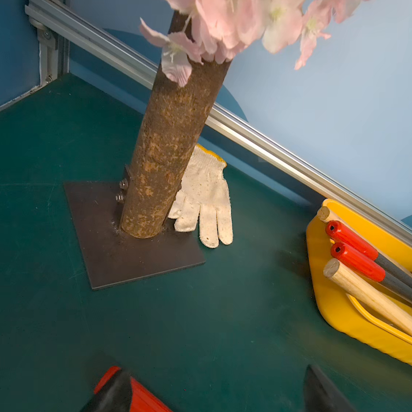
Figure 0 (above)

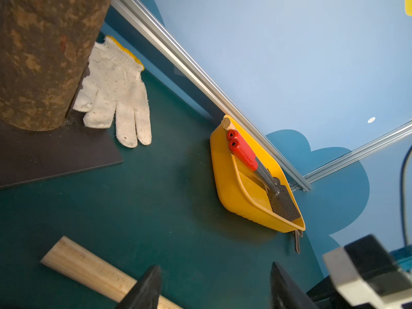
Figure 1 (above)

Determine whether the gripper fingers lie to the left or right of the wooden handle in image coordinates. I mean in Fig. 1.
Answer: right
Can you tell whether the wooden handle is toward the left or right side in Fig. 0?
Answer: right
